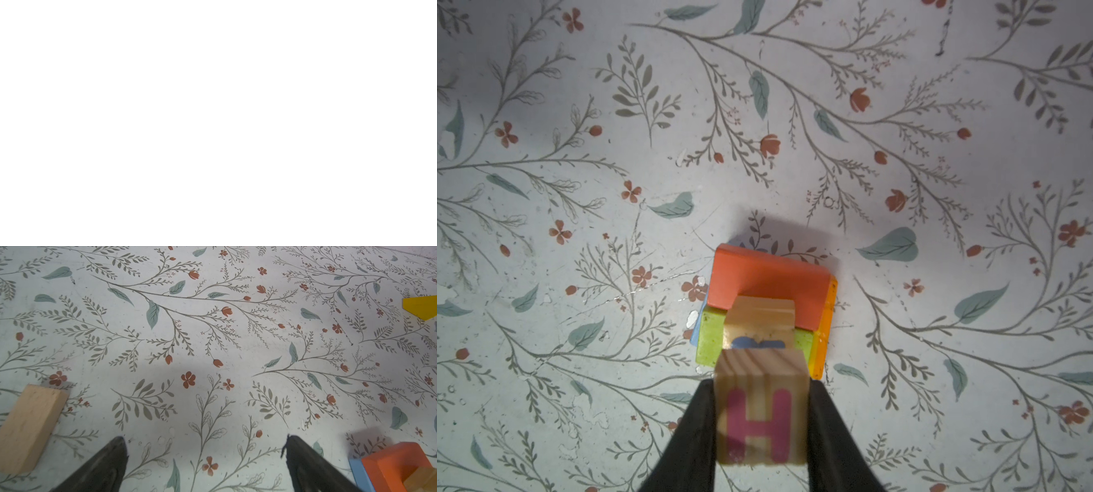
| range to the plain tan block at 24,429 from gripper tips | 151 millimeters |
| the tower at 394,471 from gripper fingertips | 187 millimeters |
